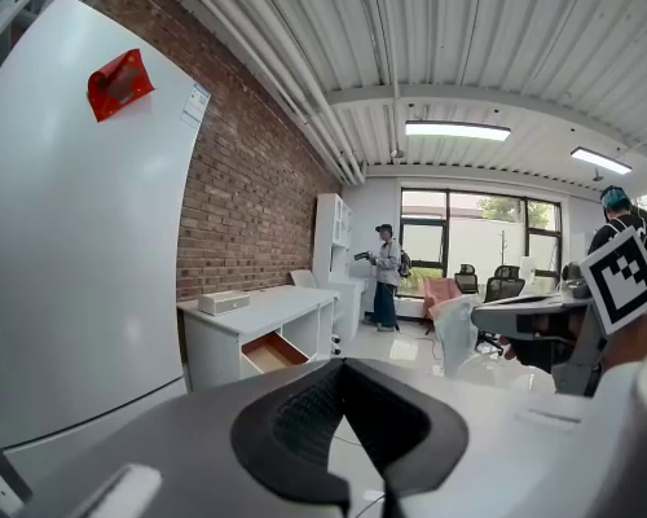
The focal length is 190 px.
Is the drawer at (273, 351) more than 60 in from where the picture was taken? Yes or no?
No.
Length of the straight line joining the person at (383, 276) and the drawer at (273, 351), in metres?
2.107 m.
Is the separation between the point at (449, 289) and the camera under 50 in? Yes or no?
No.
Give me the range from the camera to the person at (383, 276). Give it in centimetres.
276.4 cm.
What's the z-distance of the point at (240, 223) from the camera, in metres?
1.449 m.
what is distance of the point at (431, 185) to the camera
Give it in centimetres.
339.7 cm.
